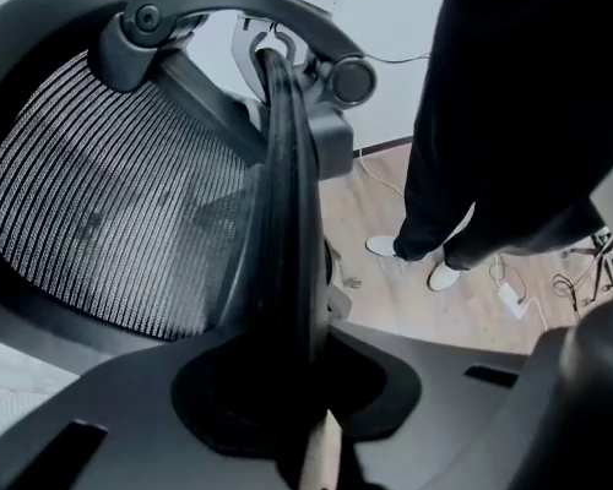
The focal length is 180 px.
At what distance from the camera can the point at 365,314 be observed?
2.833 feet

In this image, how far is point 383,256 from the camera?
95.2cm

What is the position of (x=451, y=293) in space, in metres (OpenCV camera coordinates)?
(0.749, 0.254, 0.817)

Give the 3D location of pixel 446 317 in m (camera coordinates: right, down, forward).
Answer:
(0.699, 0.366, 0.778)

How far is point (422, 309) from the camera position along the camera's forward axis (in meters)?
0.821

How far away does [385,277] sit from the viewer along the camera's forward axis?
919mm

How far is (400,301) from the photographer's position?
85.7cm

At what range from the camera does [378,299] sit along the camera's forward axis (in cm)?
88.3

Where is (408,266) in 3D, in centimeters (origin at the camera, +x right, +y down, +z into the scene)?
(54.0, 11.6, 91.6)

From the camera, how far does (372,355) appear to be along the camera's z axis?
2.59 inches

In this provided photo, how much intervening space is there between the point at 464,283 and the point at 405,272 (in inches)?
13.33

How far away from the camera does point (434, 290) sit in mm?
838

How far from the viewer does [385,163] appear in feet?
3.927

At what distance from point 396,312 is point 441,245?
45.6cm
